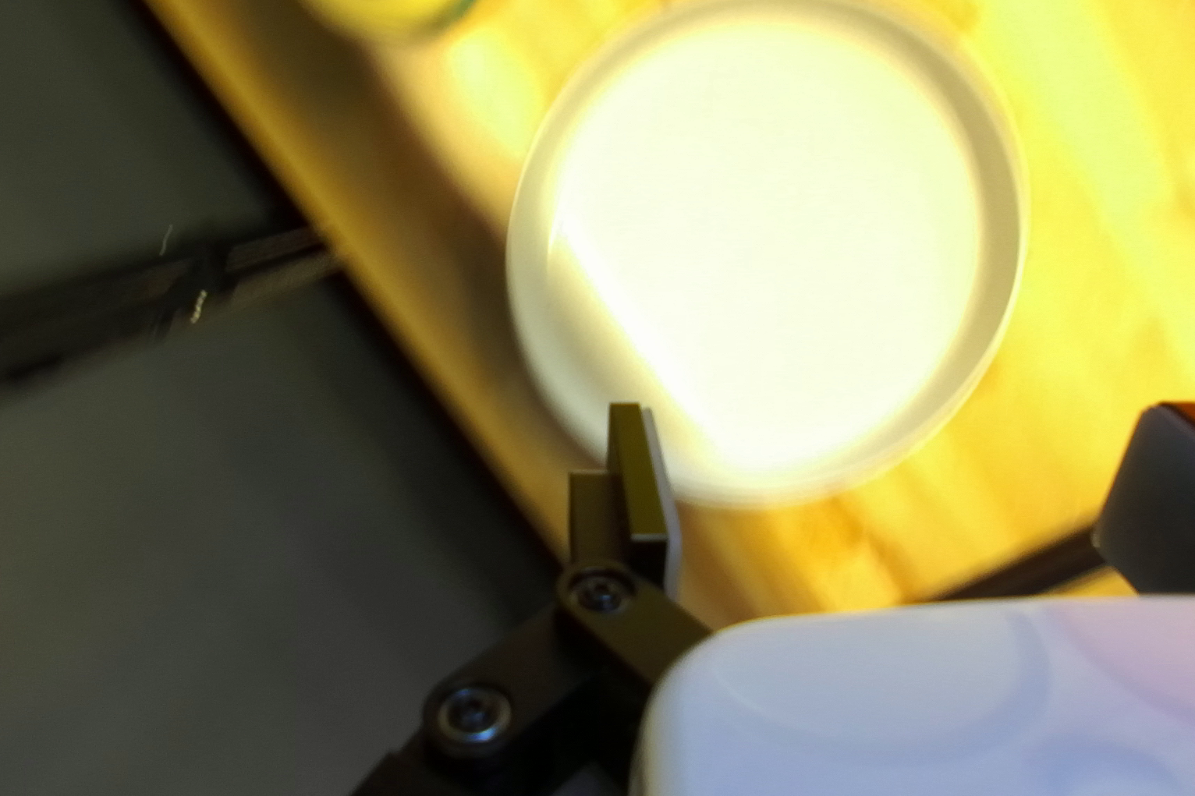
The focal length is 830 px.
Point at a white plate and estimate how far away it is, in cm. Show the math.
Location: (771, 242)
Edges: (506, 253), (1024, 253)
Size in the image = 1024 - 506 = 518 px
Actual size ≈ 25.2 cm
Distance = focal length × actual size / size in the image = 830 × 25.2 / 518 = 40.4 cm
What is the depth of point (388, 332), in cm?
53.5
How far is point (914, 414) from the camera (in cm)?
43.8
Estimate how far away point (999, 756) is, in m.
0.065
